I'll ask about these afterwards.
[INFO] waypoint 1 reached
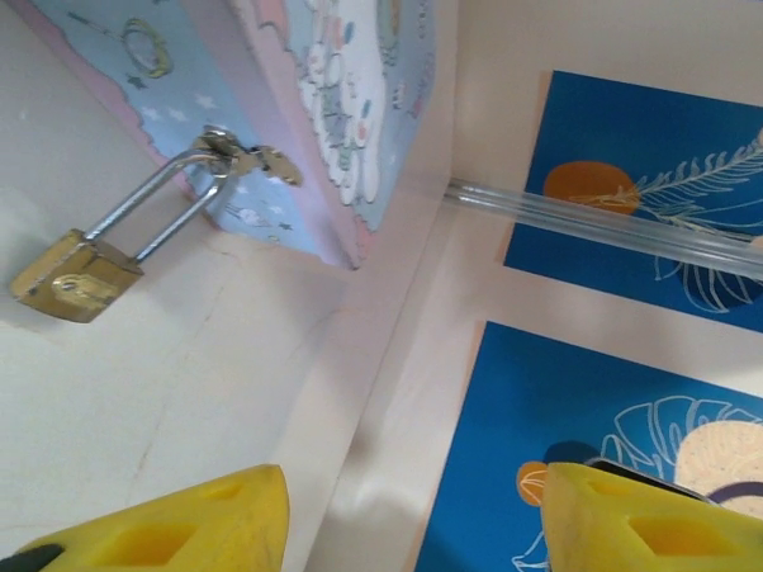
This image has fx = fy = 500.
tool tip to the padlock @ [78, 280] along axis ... 2.7 inches
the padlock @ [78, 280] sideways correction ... Left 4.1 inches
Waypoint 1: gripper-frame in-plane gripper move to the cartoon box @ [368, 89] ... Left 0.7 inches / up 2.4 inches
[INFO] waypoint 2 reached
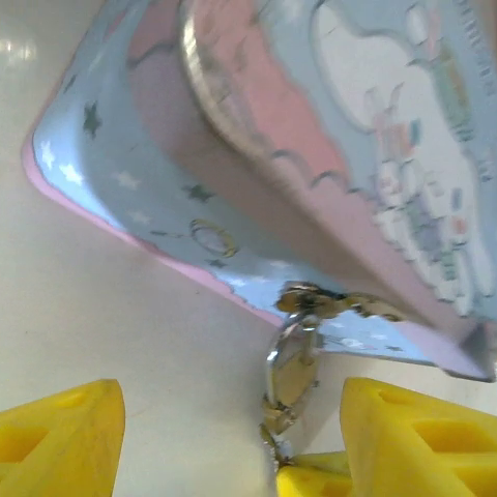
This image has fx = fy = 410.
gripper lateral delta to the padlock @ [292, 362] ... Right 0.9 inches
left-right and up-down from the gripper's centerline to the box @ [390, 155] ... Right 1.5 inches / up 1.9 inches
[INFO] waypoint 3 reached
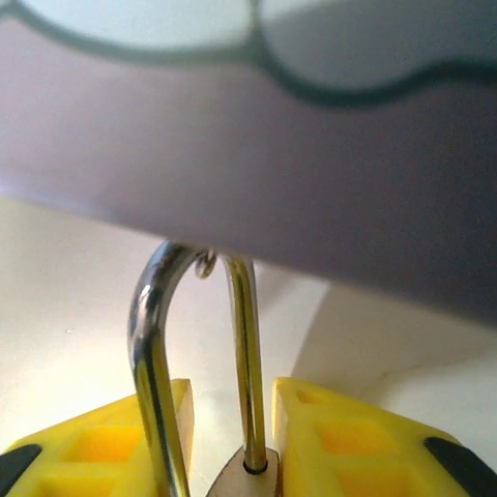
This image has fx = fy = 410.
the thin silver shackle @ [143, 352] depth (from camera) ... 2.3 inches
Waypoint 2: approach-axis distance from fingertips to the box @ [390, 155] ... 1.2 inches
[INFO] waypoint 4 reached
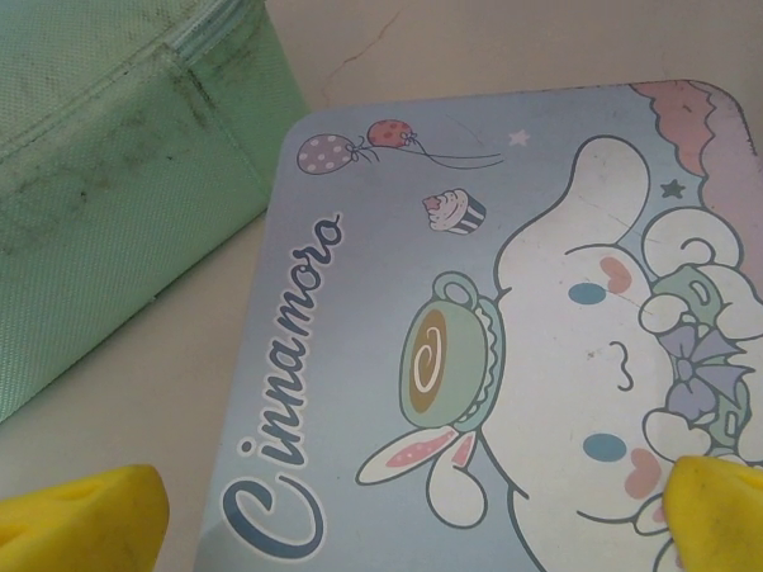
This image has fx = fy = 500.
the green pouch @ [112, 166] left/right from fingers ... Left 4.2 inches
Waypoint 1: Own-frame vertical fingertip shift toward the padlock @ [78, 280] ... Up
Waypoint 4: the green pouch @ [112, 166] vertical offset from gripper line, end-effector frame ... Up 1.5 inches
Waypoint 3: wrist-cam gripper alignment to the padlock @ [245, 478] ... Right 0.1 inches / down 0.3 inches
